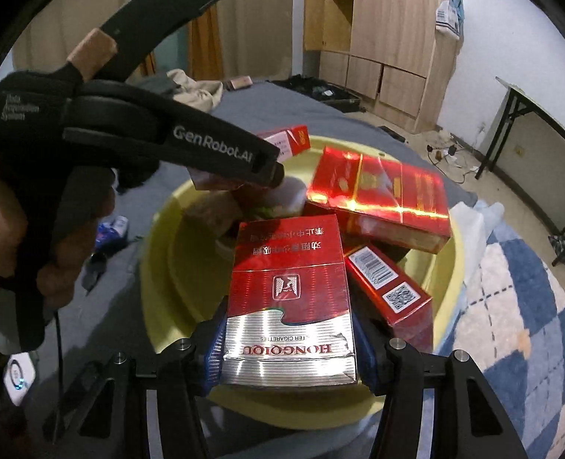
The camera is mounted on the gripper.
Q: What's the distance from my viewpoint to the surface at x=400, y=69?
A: 126.6 centimetres
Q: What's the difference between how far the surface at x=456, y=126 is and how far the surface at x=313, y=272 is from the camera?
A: 133.1 centimetres
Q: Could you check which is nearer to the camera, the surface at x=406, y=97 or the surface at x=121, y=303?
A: The surface at x=121, y=303
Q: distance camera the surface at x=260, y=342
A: 8.8 centimetres
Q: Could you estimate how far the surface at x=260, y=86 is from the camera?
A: 63.2 centimetres
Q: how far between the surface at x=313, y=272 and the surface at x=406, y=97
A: 187.1 centimetres
